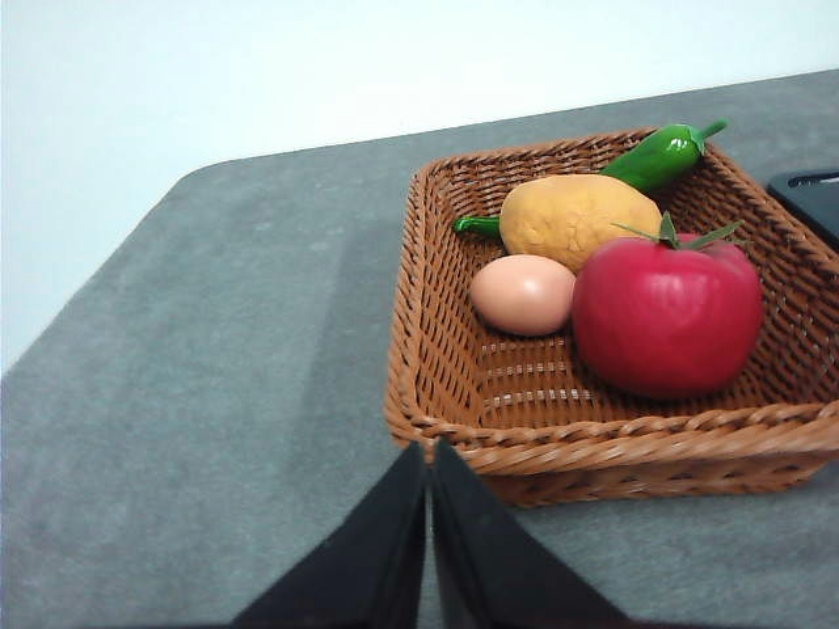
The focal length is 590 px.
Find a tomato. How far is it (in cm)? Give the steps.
Location: (665, 317)
Edges: (663, 399), (670, 247)
Size in the image = √((670 − 663)² + (399 − 247)²) = 152 px
True size ≈ 6.3 cm
Distance = focal length × true size / size in the image = 590 × 6.3 / 152 = 24.5 cm
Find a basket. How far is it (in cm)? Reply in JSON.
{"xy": [548, 435], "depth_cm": 19.5}
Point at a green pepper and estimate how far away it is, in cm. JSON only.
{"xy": [669, 151], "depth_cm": 36.5}
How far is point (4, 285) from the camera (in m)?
0.768
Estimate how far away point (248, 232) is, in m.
0.527
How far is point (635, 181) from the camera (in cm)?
37.7
